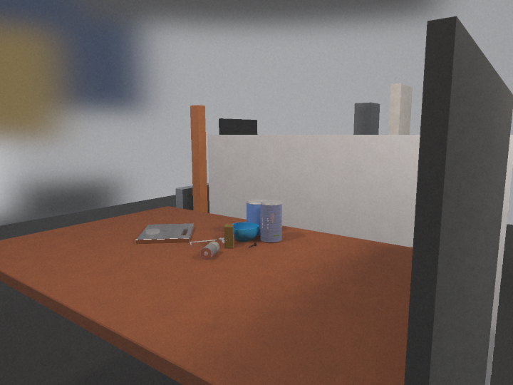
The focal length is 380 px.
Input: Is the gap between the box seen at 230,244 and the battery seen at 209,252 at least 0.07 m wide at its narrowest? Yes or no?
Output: No
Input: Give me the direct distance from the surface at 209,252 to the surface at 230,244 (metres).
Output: 0.11
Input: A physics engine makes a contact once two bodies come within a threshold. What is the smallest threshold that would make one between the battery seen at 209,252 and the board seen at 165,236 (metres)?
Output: 0.12
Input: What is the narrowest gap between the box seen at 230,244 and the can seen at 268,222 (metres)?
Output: 0.09
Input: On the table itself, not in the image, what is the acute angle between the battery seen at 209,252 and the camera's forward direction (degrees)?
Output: 14
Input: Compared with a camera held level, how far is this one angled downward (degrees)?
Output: 9
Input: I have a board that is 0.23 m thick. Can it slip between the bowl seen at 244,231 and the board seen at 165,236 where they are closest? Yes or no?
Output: No
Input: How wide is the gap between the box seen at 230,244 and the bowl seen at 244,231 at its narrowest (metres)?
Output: 0.01
